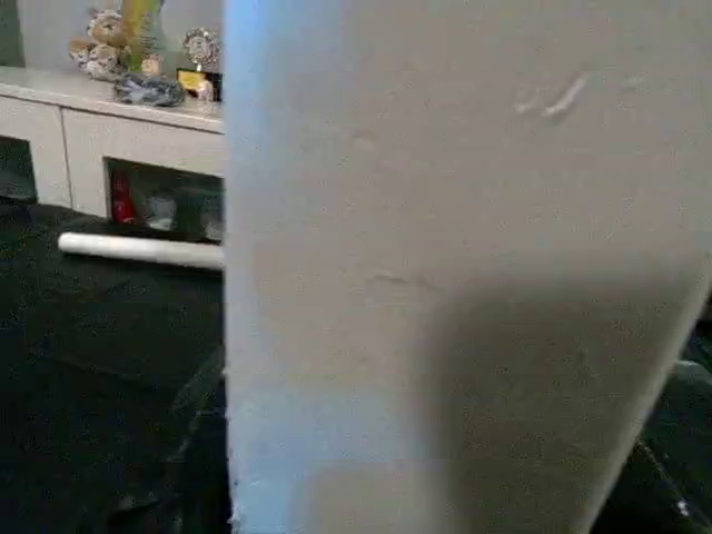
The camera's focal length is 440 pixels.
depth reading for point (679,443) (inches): 12.8
